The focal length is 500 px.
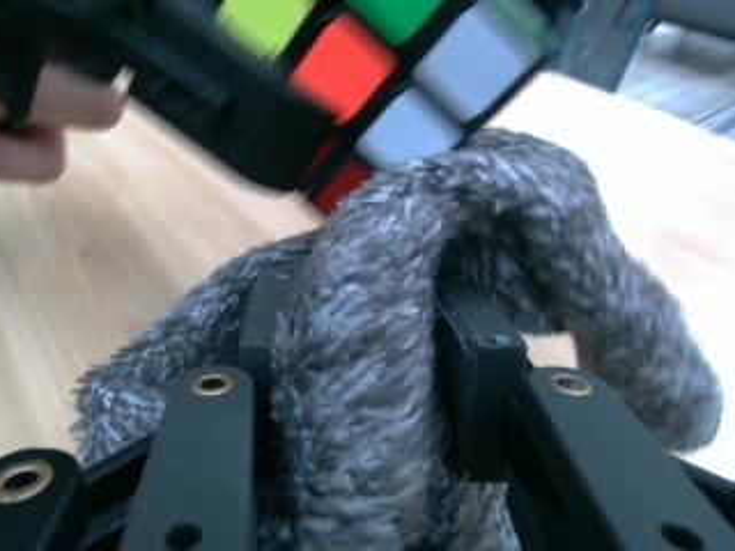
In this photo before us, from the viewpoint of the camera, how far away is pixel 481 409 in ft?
0.248

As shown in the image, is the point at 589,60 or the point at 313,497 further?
the point at 589,60

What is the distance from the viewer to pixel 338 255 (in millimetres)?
73

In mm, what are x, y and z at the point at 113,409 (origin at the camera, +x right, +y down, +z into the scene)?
(-44, 23, 83)

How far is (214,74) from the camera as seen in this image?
4.33 inches

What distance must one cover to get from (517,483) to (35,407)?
17.3 centimetres

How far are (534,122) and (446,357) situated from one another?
0.384m

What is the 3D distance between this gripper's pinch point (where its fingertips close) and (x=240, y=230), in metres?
0.168

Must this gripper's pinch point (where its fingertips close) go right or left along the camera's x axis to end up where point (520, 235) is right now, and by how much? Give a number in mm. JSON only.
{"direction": "right", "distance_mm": 28}

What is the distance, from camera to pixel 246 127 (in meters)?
0.113

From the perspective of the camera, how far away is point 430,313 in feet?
0.260

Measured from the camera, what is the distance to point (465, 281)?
0.299 feet

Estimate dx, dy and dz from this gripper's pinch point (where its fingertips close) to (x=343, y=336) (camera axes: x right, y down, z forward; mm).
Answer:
(-1, 0, -42)

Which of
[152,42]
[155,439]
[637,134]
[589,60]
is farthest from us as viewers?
[589,60]

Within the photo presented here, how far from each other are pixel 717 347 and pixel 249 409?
0.828 feet

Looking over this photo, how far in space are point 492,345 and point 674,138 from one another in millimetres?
435

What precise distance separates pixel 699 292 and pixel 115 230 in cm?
30.5

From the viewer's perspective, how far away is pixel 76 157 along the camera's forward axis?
0.297 meters

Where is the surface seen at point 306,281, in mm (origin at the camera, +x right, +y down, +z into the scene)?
(-9, 1, 74)

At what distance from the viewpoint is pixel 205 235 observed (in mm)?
256

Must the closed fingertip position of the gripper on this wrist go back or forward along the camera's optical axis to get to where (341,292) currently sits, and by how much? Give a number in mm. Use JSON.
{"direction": "back", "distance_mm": 41}

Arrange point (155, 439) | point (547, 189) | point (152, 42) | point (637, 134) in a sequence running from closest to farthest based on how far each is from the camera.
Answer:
point (155, 439) → point (547, 189) → point (152, 42) → point (637, 134)

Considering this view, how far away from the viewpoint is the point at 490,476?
7.9 centimetres

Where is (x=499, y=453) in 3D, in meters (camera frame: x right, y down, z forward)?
(0.020, 0.027, 0.078)

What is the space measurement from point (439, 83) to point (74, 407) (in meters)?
0.165

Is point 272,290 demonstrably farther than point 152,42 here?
No
